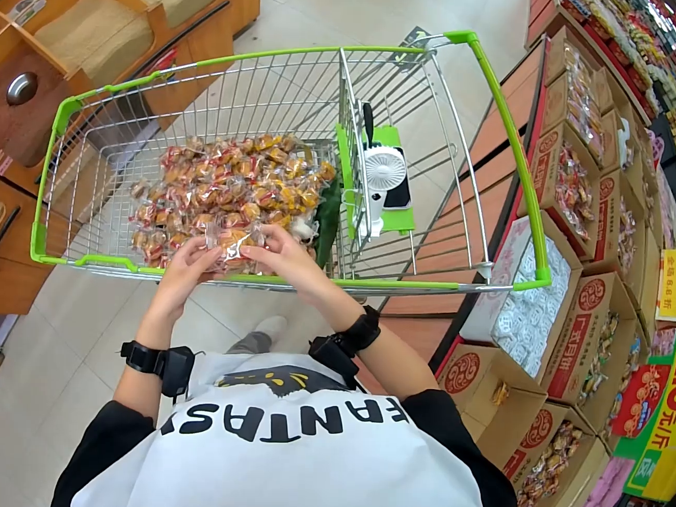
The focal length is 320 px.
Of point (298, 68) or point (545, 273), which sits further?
point (298, 68)

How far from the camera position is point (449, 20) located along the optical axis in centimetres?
182.8

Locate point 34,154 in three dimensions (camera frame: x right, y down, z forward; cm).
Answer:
(-92.0, -30.8, 61.3)

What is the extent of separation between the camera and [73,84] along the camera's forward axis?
628 mm

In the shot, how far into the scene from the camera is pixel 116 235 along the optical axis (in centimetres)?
75.8

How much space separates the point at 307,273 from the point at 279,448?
0.225 meters

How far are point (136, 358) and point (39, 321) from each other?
1.394 metres

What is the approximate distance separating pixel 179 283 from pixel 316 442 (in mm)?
257

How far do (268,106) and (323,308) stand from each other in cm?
142.2

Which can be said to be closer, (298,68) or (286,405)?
(286,405)

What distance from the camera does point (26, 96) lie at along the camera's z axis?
0.562 meters

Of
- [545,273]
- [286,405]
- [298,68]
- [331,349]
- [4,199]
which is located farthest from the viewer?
[298,68]

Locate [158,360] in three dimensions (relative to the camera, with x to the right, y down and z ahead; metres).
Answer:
(-0.220, 0.141, 0.343)

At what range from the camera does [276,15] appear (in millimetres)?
1530

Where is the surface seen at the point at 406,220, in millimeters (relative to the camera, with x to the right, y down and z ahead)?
(158, -74, 719)

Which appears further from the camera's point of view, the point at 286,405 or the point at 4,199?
the point at 4,199

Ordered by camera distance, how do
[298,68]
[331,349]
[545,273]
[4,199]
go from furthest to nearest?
[298,68] > [4,199] > [545,273] > [331,349]

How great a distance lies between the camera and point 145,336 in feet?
1.115

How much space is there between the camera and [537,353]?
0.713m

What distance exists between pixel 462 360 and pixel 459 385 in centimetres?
7.1

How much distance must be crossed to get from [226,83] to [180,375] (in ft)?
4.959

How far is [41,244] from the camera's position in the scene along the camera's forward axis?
437mm

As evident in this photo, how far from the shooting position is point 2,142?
1.680ft
